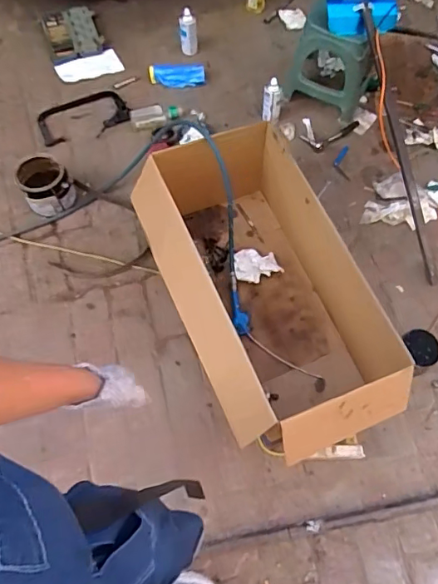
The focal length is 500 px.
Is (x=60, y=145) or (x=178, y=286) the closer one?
(x=178, y=286)

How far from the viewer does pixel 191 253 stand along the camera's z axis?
1449 mm

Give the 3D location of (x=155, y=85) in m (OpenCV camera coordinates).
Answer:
(-0.254, -0.840, 2.065)

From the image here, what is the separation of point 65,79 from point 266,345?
4.533 ft

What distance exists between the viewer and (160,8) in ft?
7.281

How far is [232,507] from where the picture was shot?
135.4cm

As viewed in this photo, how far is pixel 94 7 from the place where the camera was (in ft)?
7.262

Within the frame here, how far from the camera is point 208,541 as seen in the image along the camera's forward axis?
1.310 metres

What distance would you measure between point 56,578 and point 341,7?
5.928 feet

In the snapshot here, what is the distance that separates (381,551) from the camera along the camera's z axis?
1260 millimetres

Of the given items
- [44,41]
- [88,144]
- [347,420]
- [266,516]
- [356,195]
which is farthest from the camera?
[44,41]

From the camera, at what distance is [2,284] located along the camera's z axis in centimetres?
167.6

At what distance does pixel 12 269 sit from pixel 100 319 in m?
0.353

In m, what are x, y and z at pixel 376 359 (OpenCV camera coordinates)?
(0.387, 0.166, 1.184)

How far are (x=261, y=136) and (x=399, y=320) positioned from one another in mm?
743

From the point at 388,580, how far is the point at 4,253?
151.0cm

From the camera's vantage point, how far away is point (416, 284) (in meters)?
1.626

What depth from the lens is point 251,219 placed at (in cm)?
178.4

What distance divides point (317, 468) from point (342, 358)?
327mm

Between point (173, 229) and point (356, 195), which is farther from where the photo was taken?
point (356, 195)

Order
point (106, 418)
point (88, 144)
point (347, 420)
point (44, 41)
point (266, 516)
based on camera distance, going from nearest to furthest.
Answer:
point (347, 420), point (266, 516), point (106, 418), point (88, 144), point (44, 41)

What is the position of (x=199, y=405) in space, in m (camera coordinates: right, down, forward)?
(-0.055, 0.334, 1.477)
